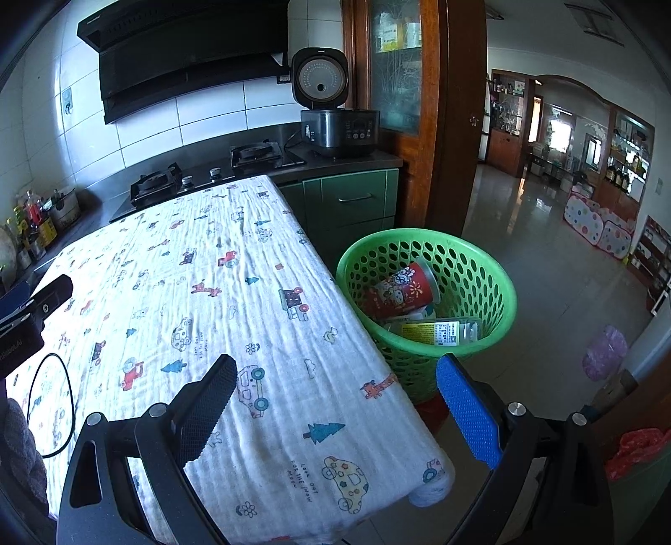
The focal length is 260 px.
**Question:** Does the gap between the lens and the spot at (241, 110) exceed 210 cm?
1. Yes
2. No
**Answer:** 2

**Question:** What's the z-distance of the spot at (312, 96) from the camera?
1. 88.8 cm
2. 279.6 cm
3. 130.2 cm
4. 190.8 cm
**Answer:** 1

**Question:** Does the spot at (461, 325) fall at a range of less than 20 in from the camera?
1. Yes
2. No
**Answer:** 1

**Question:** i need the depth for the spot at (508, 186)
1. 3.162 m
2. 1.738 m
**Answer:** 1

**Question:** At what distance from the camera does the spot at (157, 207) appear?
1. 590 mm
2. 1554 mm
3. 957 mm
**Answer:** 1

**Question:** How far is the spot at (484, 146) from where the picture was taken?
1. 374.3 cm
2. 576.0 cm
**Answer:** 1

